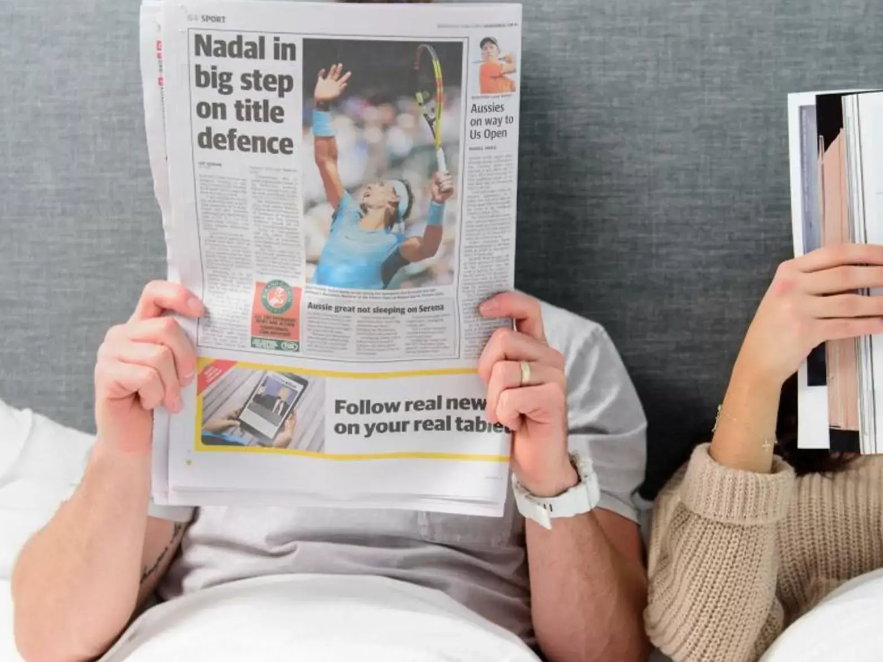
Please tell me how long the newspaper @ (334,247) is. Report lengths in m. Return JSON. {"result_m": 0.395}
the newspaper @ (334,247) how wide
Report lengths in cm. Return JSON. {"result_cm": 27.3}
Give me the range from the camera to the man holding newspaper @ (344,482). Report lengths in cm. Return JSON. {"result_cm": 136.5}
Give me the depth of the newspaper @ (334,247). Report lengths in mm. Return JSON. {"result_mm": 1335}
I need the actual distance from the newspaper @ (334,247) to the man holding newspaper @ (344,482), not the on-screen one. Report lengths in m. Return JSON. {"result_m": 0.190}
